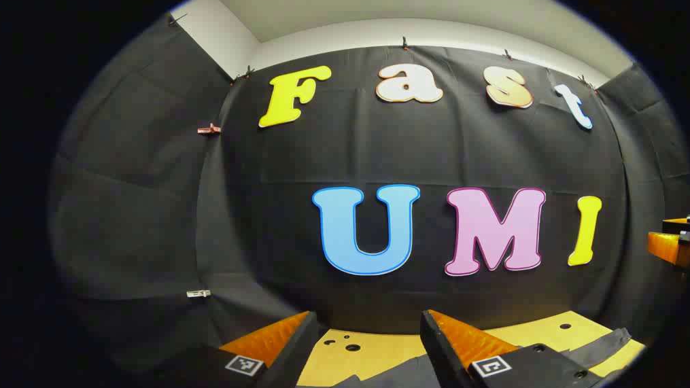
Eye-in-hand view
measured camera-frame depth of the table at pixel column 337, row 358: 51.9 cm.
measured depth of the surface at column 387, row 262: 62.6 cm.
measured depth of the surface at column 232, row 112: 83.0 cm.
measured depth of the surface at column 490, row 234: 54.1 cm.
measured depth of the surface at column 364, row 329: 69.1 cm.
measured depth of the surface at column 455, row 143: 61.8 cm.
